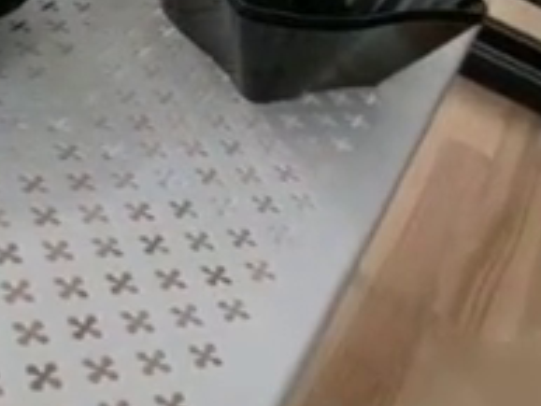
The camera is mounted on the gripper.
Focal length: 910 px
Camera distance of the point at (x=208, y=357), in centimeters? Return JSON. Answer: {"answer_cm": 18.8}
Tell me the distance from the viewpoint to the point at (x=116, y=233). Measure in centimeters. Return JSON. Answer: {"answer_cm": 21.0}
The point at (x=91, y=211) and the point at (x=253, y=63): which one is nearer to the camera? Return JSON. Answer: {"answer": "point at (x=91, y=211)"}
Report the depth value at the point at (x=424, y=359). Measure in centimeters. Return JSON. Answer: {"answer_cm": 43.4}
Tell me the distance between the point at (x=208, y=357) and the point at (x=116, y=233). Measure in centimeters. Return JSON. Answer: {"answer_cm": 4.0}
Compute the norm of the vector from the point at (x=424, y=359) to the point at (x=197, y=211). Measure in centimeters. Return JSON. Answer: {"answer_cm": 24.0}
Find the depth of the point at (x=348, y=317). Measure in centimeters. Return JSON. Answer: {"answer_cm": 44.2}
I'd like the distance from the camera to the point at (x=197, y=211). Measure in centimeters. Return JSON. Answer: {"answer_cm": 22.5}
